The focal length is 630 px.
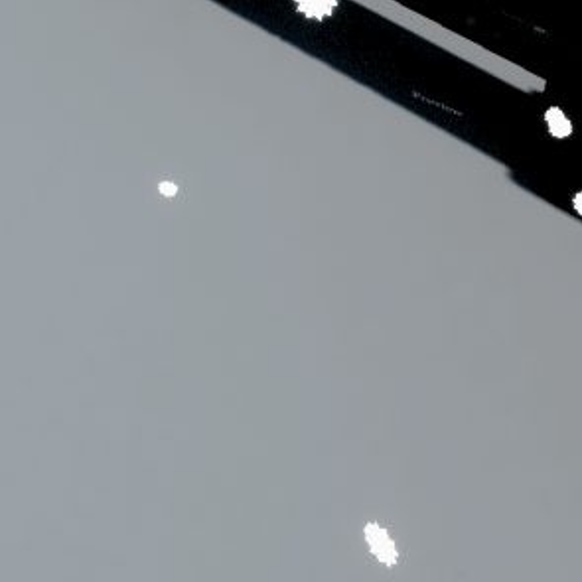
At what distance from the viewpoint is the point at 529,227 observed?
635 cm

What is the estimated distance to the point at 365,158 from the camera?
606 cm

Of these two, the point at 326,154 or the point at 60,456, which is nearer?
the point at 60,456

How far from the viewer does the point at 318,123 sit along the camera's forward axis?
616cm

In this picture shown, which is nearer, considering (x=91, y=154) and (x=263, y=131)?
(x=91, y=154)

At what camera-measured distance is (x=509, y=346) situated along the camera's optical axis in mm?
5166

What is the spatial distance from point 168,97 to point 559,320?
3.86 meters

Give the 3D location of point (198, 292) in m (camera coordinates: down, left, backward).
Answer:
(-0.02, 0.63, -4.31)

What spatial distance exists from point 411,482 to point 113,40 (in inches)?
182

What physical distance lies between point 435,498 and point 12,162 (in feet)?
11.6

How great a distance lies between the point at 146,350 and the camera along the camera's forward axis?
3.92 metres

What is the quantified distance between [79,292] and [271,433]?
1431mm

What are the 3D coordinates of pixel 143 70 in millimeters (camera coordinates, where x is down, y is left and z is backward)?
(-2113, 1417, -5654)

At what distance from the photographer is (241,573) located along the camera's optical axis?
3.41 m

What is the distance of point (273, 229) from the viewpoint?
4.97 meters

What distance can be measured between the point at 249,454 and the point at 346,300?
1463mm

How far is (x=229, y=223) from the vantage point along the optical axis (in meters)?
4.83

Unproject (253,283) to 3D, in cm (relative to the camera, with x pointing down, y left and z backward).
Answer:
(-9, 28, -456)

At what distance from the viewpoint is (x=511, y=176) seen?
6871mm

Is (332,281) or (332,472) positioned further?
(332,281)

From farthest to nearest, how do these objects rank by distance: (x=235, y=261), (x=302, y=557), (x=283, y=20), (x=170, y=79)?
(x=283, y=20) > (x=170, y=79) > (x=235, y=261) > (x=302, y=557)

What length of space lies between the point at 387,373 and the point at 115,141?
272 cm

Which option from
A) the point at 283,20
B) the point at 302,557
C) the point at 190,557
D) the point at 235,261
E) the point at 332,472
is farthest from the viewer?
the point at 283,20
